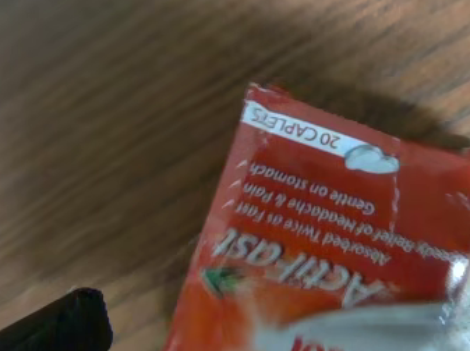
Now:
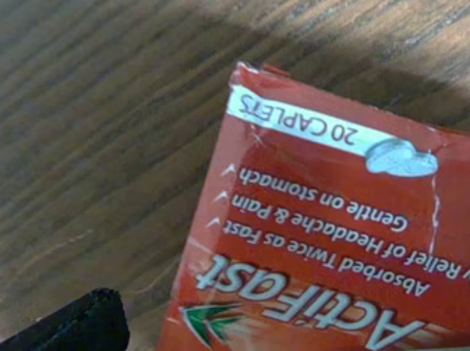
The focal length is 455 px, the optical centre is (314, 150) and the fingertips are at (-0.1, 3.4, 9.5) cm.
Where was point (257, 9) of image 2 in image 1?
[265, 41]
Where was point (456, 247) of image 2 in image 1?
[411, 227]
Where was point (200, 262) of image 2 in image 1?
[216, 235]
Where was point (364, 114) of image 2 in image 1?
[346, 126]
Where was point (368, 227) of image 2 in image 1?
[345, 211]
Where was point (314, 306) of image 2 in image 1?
[302, 271]
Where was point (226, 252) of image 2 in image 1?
[237, 227]
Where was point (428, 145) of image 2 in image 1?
[393, 151]
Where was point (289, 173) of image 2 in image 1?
[287, 168]
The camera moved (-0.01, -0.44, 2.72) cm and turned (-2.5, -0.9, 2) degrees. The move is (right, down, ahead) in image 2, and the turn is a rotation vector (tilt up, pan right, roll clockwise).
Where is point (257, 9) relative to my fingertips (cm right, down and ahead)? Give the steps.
Same point in image 1: (265, 41)
Lens distortion: small
With the camera's turn undone = (265, 41) rotated by (2.5, 0.9, -2) degrees = (268, 22)
Disparity in y = 22 - 9 = 13 px
Pixels from centre = 22 - 150 = -128 px
Depth = (focal length × move down - pixels from centre × move ahead) / disparity = (455 × (-0.44) - (-128) × 2.72) / 13 = (-200.2 - (-348.16)) / 13 = 147.96 / 13 = 11.4 cm
Right of the camera = (x - centre x) × depth / focal length = (257 - 314) × 11.4 / 455 = -1.4 cm
Down from the camera = (y - centre y) × depth / focal length = (9 - 150) × 11.4 / 455 = -3.5 cm
Offset = (right, down, depth) - fingertips = (-1.4, -3.5, 11.4) - (-0.1, 3.4, 9.5) = (-1.3, -6.9, 1.9) cm
Between the fingers? no
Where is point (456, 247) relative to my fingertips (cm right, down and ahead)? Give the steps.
Same point in image 1: (411, 227)
Lens distortion: small
With the camera's turn undone = (411, 227) rotated by (2.5, 0.9, -2) degrees = (420, 203)
Disparity in y = 203 - 247 = -44 px
Pixels from centre = 203 - 150 = 53 px
Depth = (focal length × move down - pixels from centre × move ahead) / disparity = (455 × (-0.44) - 53 × 2.72) / (-44) = (-200.2 - 144.16) / (-44) = -344.36 / (-44) = 7.8 cm
Right of the camera = (x - centre x) × depth / focal length = (456 - 314) × 7.8 / 455 = 2.4 cm
Down from the camera = (y - centre y) × depth / focal length = (247 - 150) × 7.8 / 455 = 1.7 cm
Offset = (right, down, depth) - fingertips = (2.4, 1.7, 7.8) - (-0.1, 3.4, 9.5) = (2.5, -1.7, -1.7) cm
Between the fingers? no
